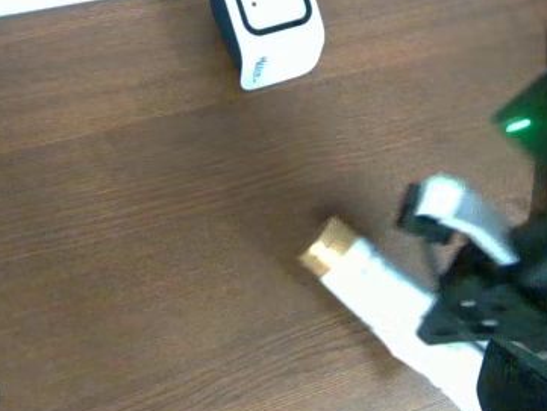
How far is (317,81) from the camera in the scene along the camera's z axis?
538 millimetres

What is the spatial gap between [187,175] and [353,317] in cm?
21.0

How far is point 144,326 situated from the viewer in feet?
1.415

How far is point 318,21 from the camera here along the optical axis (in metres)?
0.479

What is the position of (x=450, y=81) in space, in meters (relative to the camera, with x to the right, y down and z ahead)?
(0.203, -0.144, 0.577)

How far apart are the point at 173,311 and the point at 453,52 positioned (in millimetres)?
436

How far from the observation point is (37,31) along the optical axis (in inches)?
19.04

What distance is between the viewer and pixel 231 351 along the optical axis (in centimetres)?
44.2

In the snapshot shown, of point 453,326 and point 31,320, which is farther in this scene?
point 31,320

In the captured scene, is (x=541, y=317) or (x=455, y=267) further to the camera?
(x=455, y=267)

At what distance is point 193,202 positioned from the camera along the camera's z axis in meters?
0.472

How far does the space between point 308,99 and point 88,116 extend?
22.8cm

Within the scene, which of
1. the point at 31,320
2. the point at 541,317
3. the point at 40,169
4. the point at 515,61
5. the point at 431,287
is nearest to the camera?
the point at 541,317

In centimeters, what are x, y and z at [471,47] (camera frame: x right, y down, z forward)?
(23.5, -18.8, 59.7)

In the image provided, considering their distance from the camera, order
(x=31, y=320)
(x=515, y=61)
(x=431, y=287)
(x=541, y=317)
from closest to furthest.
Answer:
(x=541, y=317), (x=31, y=320), (x=431, y=287), (x=515, y=61)

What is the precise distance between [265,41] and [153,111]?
131mm

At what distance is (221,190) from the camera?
481 millimetres

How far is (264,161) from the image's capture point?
1.638ft

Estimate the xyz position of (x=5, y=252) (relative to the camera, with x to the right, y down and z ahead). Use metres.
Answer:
(-0.239, 0.042, 0.422)

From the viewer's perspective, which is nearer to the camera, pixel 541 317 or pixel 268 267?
pixel 541 317

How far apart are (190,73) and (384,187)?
0.769ft

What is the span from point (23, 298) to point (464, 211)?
1.201ft

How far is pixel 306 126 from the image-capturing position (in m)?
0.520
